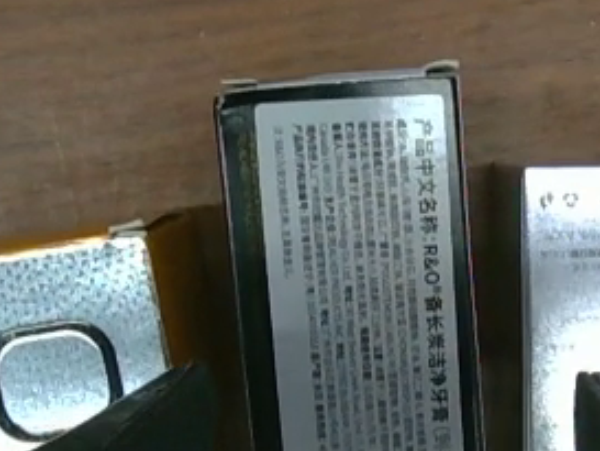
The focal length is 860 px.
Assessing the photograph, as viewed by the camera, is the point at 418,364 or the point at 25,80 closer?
the point at 418,364

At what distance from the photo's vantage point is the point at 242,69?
0.676 feet

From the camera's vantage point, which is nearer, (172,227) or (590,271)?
(590,271)

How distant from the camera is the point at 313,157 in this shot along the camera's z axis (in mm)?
165

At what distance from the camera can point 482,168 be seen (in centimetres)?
20.3

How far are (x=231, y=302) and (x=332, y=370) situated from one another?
50 millimetres

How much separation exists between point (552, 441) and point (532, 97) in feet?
0.266

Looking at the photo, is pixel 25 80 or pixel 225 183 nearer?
pixel 225 183

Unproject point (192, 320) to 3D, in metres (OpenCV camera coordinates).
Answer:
(-0.023, 0.021, 0.193)

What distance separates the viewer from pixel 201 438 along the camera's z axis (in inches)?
5.67

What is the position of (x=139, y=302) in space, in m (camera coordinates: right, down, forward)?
(-0.030, 0.015, 0.173)

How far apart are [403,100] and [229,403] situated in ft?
0.294

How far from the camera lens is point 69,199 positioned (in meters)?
0.212

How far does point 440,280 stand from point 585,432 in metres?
0.045

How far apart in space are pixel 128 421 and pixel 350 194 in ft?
0.216

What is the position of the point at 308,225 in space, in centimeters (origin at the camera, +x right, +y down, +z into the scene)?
(0.2, 0.0, 16.6)

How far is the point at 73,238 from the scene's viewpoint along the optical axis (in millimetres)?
176

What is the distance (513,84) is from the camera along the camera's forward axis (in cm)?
20.1

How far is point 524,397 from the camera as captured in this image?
0.560ft

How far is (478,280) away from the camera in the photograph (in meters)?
0.206

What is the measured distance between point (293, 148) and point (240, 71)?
48mm
